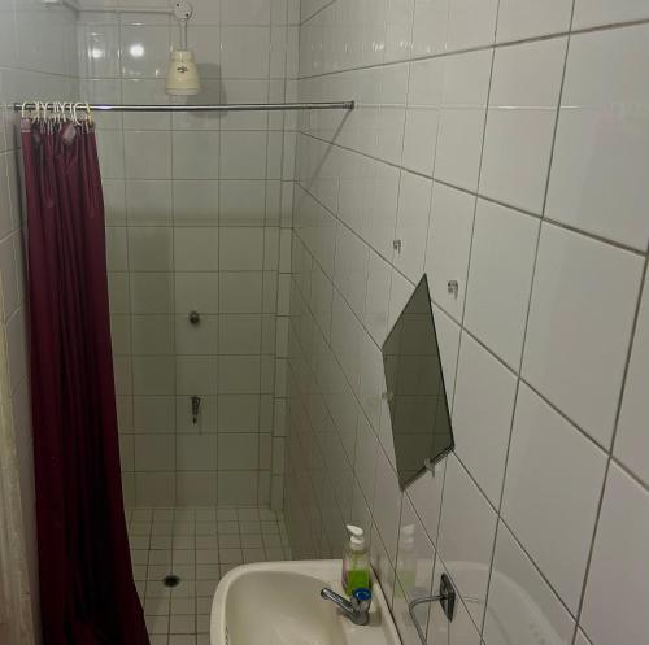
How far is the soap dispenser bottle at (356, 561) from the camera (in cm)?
145.9
